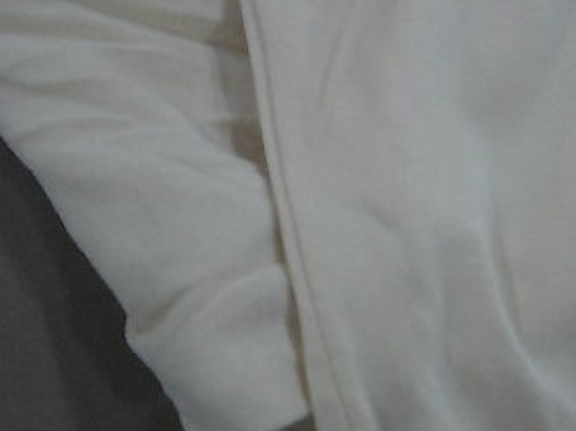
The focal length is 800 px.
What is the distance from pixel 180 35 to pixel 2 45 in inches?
1.43

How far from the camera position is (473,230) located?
0.163m

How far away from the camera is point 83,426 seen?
0.166 meters

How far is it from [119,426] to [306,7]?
9.9 centimetres

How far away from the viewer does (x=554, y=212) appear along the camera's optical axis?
176 millimetres

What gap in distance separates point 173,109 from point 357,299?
5.4cm

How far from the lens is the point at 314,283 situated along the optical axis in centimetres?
14.9

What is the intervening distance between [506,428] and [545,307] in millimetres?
27

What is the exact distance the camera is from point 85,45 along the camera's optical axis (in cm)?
16.5

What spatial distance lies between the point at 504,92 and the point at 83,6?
9.6 centimetres

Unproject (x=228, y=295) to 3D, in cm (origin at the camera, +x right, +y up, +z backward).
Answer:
(-1.1, -1.5, -14.7)

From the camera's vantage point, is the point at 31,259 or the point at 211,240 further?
the point at 31,259

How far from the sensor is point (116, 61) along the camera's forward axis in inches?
6.53

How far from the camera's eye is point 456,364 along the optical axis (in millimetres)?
156

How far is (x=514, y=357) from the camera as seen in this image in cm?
15.8

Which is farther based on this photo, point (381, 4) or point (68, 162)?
point (381, 4)

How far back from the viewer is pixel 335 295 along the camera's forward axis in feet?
0.490

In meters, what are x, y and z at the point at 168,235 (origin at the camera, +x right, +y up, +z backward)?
(-0.022, -0.004, -0.151)

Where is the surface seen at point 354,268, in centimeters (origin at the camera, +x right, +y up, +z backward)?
(1.3, -1.0, -15.3)

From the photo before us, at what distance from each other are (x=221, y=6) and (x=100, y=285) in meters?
0.066
